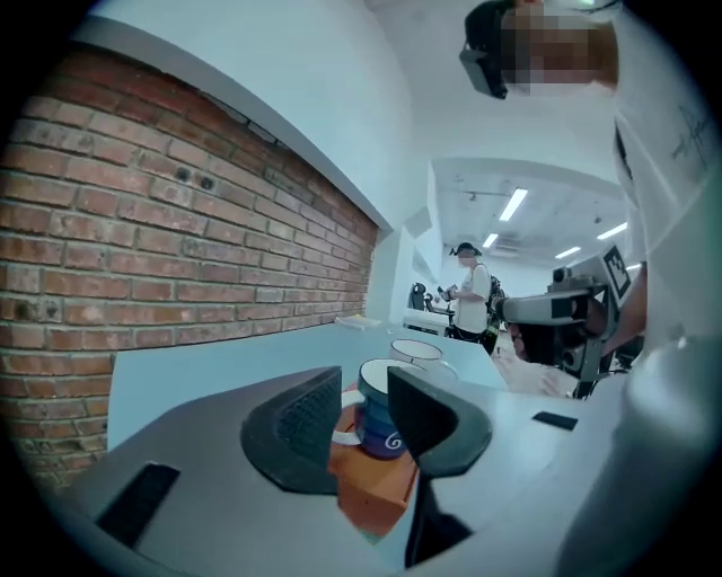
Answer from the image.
| estimated 3D distance, the blue cup near (x=385, y=423) to the spot at pixel (x=437, y=307) | 144.3 in |
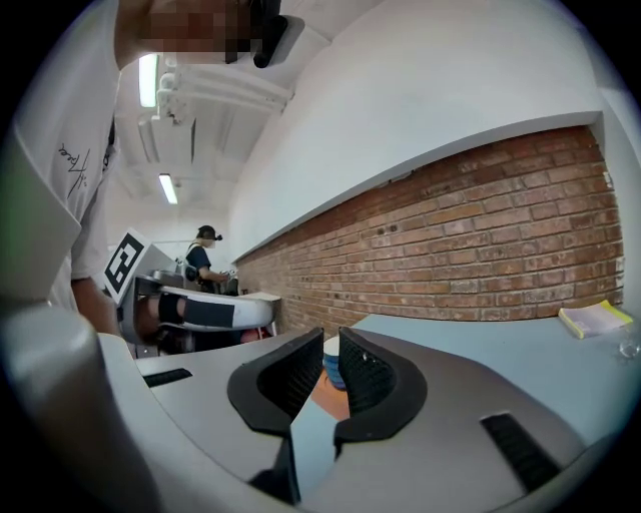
| estimated 3D distance, the blue-sided cup near (x=331, y=364) to the spot at pixel (x=398, y=326) | 19.1 in |
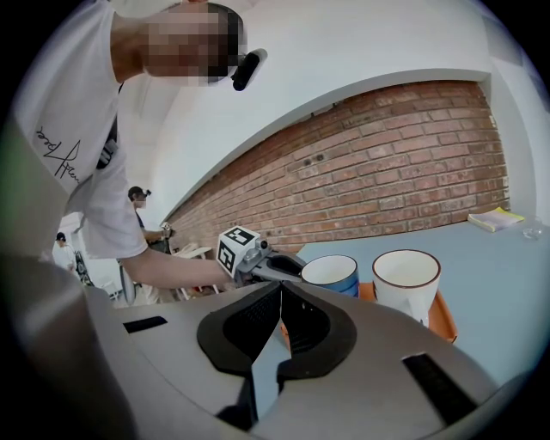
| estimated 3D distance, the spot at pixel (x=193, y=204) to the spot at pixel (x=396, y=235) | 75.3 in |
